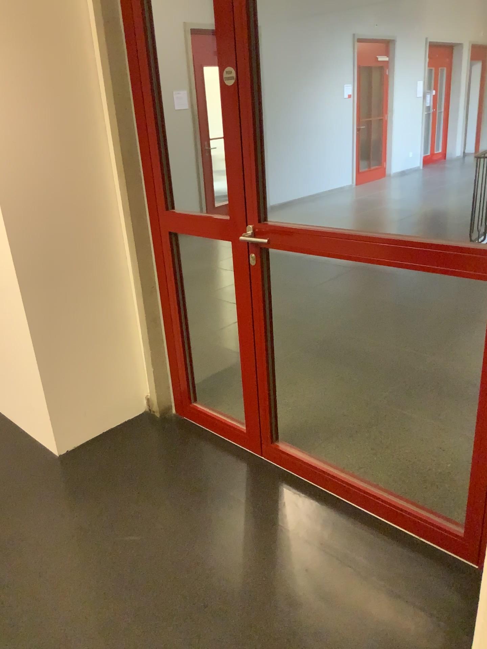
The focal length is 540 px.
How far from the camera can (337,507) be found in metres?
2.11

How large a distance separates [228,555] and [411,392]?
4.77 ft

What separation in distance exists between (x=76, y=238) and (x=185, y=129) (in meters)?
0.81

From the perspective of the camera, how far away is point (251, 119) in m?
1.91

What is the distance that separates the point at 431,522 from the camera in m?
1.91

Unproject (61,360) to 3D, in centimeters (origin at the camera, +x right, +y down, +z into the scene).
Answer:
(-84, 20, 250)

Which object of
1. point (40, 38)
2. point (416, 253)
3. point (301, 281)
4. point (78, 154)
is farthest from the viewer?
point (301, 281)

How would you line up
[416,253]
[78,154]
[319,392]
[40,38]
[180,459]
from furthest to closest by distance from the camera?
[319,392] > [180,459] > [78,154] > [40,38] > [416,253]

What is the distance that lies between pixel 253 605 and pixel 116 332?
1456mm

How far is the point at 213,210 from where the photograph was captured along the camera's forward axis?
2729 millimetres

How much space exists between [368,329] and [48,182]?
2.35m

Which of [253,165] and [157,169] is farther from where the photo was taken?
[157,169]

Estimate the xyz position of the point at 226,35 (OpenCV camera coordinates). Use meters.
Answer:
(-0.06, -0.97, 1.86)

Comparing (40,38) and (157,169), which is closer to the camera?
(40,38)

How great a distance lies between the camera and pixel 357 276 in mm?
4816

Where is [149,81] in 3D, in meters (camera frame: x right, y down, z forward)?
(-0.40, -1.02, 2.33)

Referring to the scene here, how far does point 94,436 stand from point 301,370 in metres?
1.26

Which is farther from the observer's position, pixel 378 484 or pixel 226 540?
pixel 378 484

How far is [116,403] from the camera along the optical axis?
9.18ft

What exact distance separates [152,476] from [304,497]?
68cm

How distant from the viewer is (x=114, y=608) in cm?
176

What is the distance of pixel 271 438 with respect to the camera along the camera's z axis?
2578 mm

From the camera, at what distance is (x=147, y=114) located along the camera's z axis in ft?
7.72
